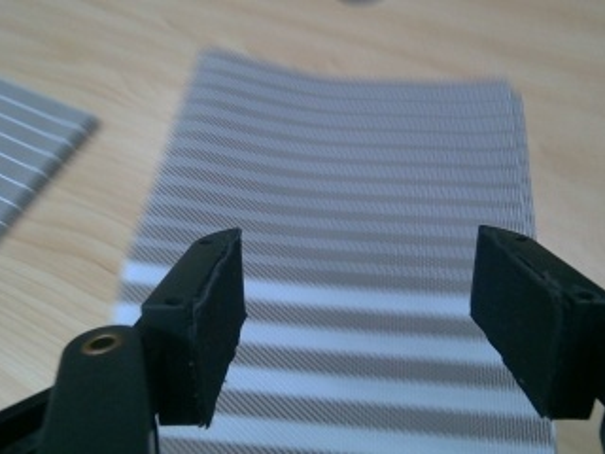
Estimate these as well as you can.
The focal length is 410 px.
As the crow flies, the spot at pixel x=452, y=316 to the placemat located at x=341, y=246 is 0.071 meters.
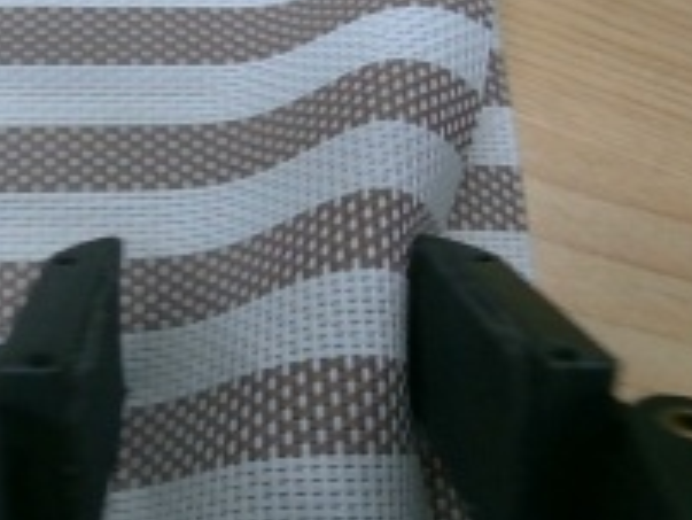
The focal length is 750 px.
As the crow flies, the spot at pixel x=308, y=459 to the spot at pixel x=494, y=29 is 0.093 meters.
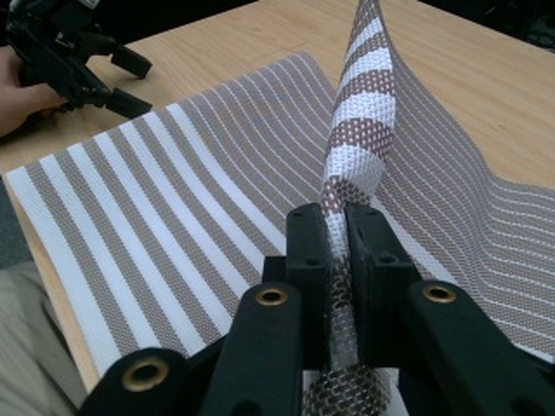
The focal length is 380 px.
As the crow flies, the mat located at x=358, y=148 to the spot at pixel x=248, y=269 is 0.174 meters.
